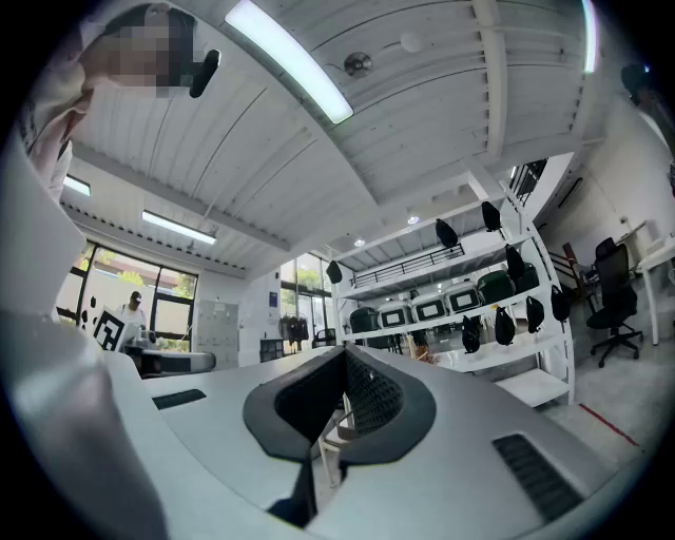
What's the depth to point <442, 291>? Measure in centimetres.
127 cm.
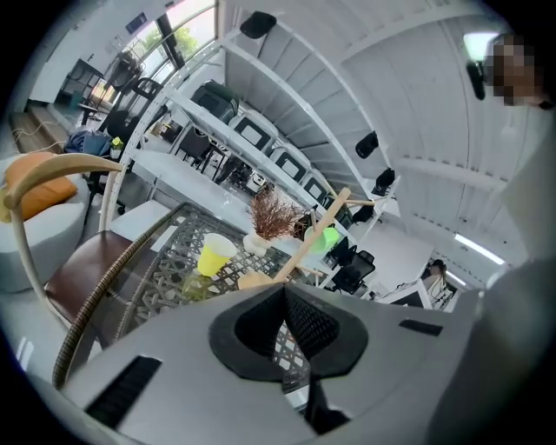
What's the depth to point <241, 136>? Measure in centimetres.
59 cm.
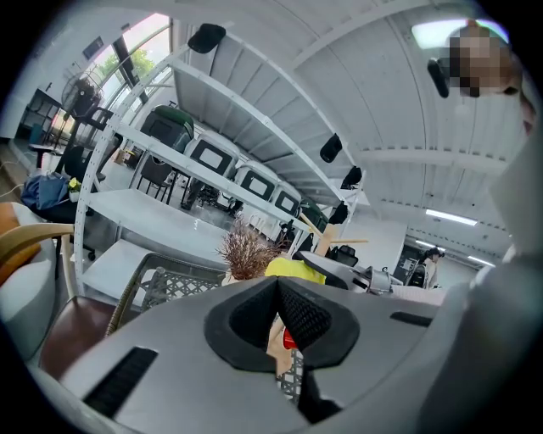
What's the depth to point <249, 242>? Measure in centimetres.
36 cm.
